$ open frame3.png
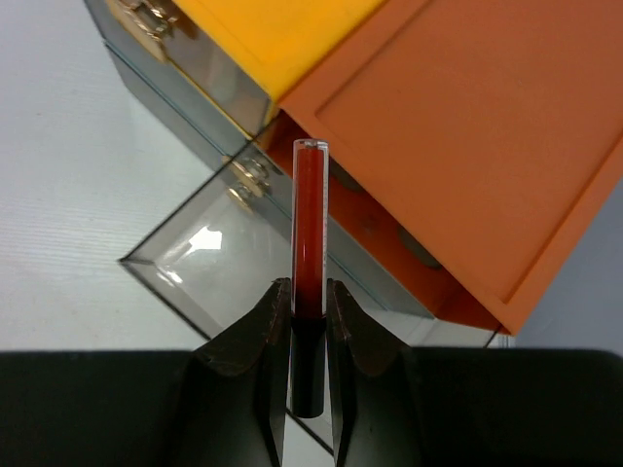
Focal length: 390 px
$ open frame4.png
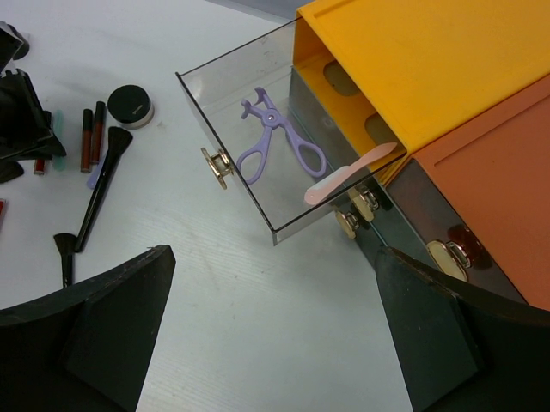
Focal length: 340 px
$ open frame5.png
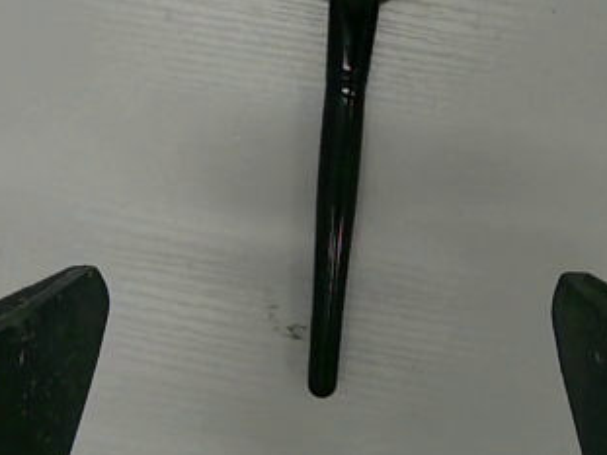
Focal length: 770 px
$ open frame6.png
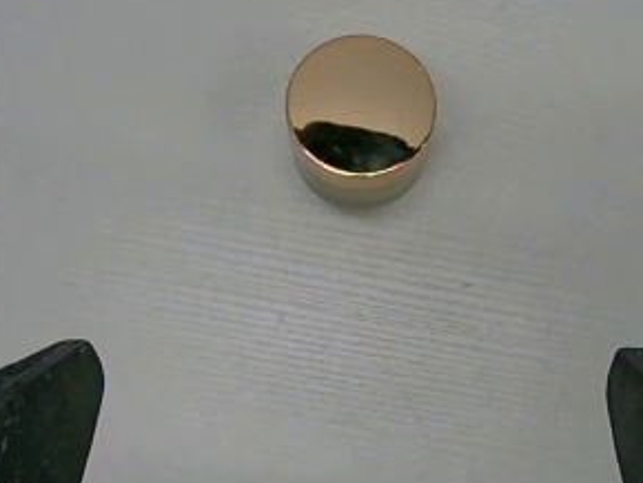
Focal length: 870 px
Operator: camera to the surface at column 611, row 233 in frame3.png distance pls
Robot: Around 39.0 cm
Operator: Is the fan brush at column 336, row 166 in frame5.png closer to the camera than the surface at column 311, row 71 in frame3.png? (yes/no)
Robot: No
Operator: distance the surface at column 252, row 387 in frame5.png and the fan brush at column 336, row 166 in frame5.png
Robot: Around 8.7 cm
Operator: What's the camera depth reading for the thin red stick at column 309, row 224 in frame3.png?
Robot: Around 12.8 cm
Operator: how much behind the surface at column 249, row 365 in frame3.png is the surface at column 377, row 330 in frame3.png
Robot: Around 2.6 cm
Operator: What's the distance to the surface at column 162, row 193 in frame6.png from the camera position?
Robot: Around 35.4 cm
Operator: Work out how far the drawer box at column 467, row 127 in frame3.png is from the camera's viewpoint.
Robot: Around 20.0 cm
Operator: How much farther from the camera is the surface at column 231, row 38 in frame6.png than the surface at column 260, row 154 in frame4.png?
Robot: 5.0 cm
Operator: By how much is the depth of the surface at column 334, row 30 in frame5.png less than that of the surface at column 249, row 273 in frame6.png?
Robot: 9.5 cm
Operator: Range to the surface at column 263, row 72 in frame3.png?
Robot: Around 17.6 cm
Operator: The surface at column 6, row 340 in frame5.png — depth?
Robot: Around 11.3 cm
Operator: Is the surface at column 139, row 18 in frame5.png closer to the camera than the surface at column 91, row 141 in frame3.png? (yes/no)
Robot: Yes
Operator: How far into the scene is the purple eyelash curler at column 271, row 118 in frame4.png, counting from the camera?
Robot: Around 32.0 cm
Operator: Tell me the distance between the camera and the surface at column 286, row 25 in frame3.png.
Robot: Around 18.1 cm
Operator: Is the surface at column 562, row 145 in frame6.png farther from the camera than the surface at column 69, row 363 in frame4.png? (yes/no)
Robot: Yes
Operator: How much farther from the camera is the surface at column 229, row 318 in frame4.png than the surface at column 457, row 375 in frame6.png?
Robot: 10.1 cm
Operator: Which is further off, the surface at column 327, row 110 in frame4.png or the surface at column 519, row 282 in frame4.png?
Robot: The surface at column 327, row 110 in frame4.png
